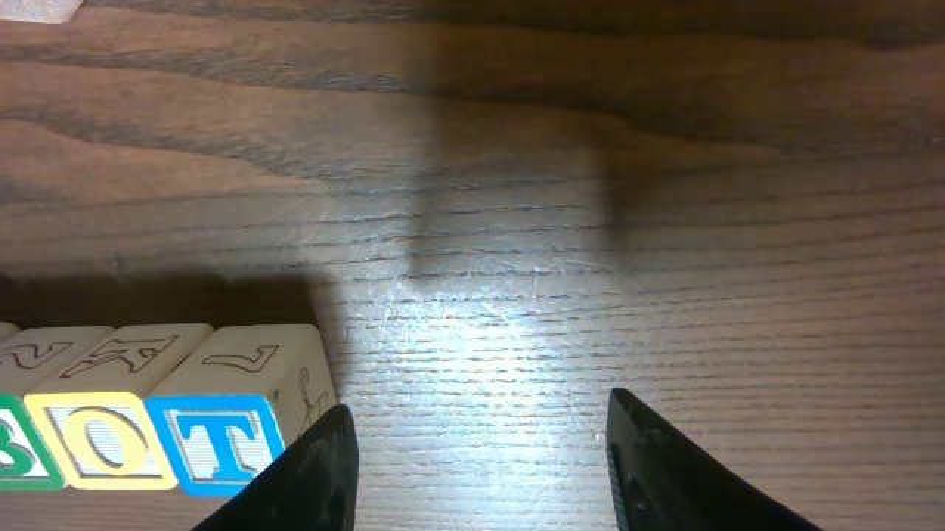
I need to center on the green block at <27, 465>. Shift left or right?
Left
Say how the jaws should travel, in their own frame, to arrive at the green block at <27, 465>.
Left: 10.8 cm, down: 2.3 cm and forward: 1.3 cm
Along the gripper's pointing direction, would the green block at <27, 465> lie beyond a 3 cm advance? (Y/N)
N
